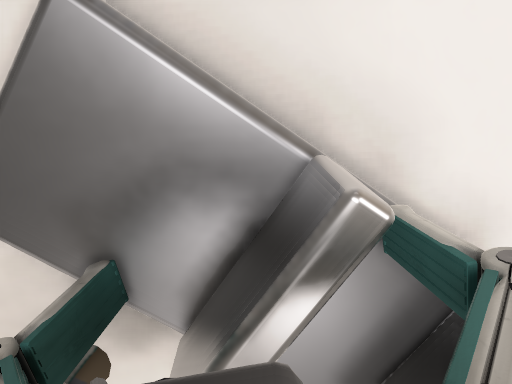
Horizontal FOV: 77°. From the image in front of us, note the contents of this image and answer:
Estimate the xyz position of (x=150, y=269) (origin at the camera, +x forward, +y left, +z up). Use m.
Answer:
(0.169, 0.055, -0.041)

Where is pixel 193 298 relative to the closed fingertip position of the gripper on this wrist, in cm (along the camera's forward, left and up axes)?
(0.5, 3.0, -2.6)

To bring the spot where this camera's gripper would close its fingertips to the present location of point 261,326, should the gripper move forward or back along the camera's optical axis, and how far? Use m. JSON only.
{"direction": "back", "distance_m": 0.061}

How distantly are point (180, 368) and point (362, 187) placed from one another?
0.12 m

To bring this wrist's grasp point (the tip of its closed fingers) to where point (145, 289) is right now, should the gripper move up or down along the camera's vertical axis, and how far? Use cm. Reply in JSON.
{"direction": "down", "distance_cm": 2.0}

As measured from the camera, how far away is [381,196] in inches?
6.45

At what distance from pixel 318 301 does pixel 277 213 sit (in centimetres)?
5.0

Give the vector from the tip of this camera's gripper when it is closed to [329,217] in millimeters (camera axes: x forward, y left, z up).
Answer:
(-70, -26, 24)

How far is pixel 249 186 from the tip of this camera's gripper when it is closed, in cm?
3.7

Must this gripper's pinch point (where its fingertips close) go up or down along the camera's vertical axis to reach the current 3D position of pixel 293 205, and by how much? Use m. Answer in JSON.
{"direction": "up", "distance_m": 0.026}

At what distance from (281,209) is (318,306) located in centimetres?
5.0

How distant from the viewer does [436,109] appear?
6.66 inches

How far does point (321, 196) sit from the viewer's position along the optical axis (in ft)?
0.37

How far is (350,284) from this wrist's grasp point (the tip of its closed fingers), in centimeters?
5.7

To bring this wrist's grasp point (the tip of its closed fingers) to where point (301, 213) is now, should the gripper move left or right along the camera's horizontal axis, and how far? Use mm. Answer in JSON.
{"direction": "right", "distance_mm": 20}

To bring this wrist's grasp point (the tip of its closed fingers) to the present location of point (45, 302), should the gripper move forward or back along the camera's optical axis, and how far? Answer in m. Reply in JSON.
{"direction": "forward", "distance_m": 0.029}

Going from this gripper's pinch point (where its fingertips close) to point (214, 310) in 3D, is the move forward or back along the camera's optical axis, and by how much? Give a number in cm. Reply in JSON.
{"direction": "back", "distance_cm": 2.0}

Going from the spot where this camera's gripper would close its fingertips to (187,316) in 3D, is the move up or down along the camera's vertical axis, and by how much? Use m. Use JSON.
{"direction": "down", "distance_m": 0.037}

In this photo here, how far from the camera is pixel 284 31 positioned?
15.7cm

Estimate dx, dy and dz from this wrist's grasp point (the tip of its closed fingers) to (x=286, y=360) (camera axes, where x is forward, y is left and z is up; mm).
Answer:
(18, -21, -67)
